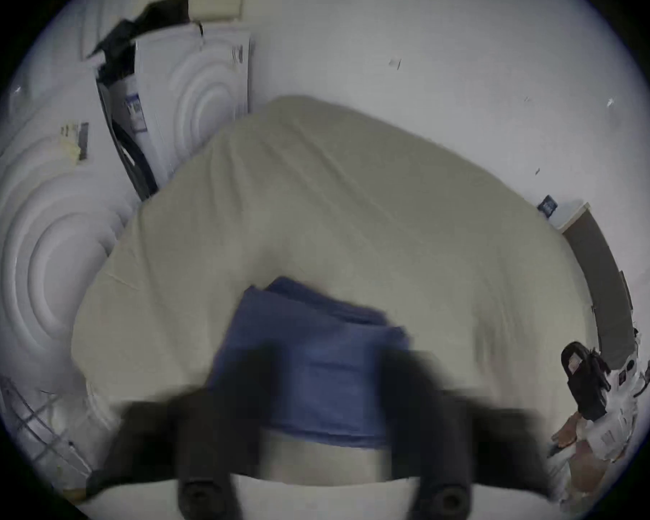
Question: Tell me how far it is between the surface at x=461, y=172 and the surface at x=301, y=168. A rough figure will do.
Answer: It comes to 637 mm.

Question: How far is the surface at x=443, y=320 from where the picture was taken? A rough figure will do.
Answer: 291 mm from the camera.

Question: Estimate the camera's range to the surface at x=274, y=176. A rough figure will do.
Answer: It's 394 mm away.

